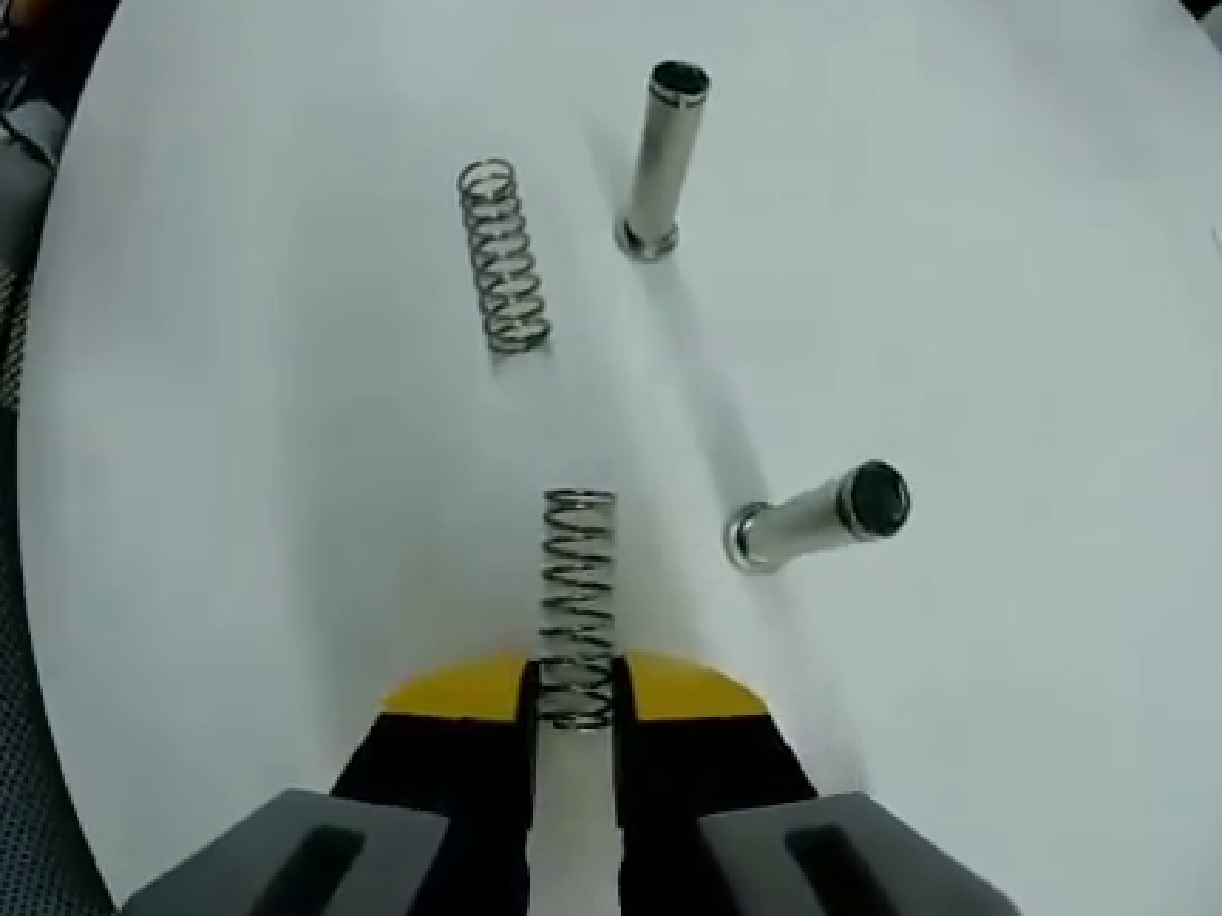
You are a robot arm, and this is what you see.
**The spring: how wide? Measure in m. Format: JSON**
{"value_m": 0.016}

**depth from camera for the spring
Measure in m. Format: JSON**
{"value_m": 0.130}

